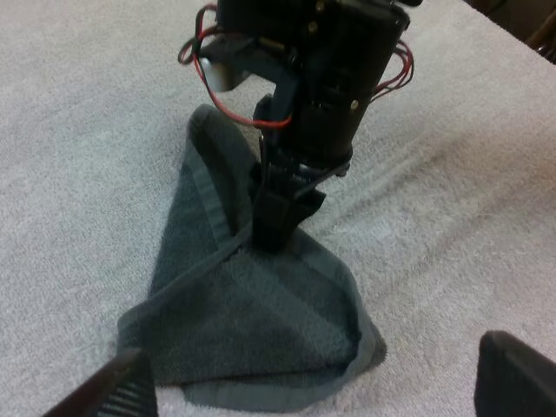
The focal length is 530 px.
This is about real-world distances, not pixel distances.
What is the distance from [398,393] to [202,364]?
5.54 inches

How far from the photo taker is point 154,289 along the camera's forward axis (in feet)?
1.247

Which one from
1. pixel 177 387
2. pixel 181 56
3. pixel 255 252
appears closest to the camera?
pixel 177 387

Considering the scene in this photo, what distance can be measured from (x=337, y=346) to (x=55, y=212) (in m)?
0.233

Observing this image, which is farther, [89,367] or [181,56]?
[181,56]

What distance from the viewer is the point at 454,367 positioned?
0.389 metres

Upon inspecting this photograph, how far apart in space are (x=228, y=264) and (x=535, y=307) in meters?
0.246

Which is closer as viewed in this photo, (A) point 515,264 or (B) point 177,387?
(B) point 177,387

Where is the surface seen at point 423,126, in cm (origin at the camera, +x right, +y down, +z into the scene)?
(12.8, -8.7, 50.3)

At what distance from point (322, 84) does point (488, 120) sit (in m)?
0.298

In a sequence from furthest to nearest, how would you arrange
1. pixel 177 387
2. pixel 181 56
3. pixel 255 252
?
pixel 181 56, pixel 255 252, pixel 177 387

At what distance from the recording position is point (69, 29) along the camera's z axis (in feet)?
1.649

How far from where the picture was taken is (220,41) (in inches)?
11.36

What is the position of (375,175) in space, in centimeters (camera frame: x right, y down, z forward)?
(7.6, -3.7, 46.4)

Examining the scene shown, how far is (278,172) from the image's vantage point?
1.080 ft

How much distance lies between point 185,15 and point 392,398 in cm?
40.7

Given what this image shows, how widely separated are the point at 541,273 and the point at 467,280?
0.221 feet

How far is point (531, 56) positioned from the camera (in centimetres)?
57.8

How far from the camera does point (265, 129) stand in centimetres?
31.6

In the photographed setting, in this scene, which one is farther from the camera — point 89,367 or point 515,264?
point 515,264

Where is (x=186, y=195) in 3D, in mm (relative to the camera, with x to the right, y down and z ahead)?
(-82, -18, 424)

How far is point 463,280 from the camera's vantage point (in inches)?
16.81

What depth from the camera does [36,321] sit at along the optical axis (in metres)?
0.359
